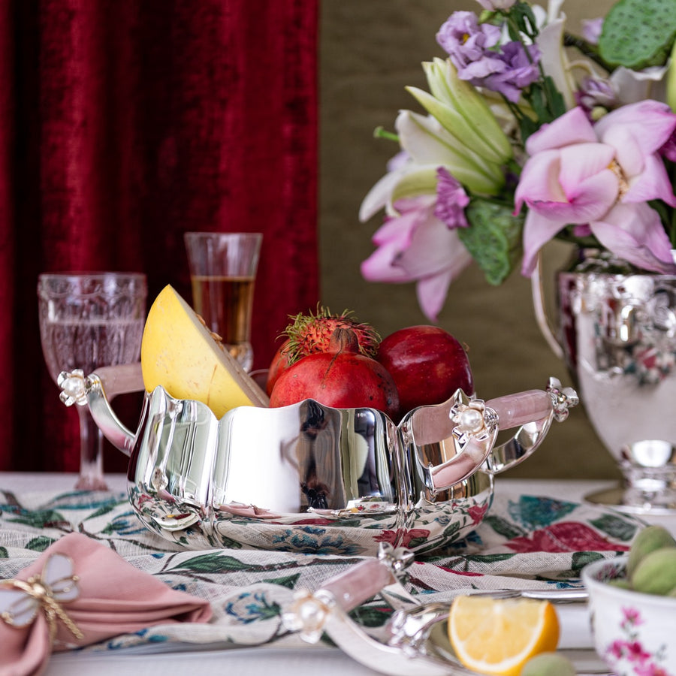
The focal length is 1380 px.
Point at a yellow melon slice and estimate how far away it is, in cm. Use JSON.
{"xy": [192, 359], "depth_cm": 92.0}
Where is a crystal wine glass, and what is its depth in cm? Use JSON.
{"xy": [90, 339], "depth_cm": 117.9}
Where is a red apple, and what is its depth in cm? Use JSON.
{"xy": [425, 366], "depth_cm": 93.0}
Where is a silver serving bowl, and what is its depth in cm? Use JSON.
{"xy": [315, 466], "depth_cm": 84.7}
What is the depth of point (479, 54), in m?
1.13
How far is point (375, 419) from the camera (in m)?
0.86
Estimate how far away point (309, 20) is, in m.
1.56
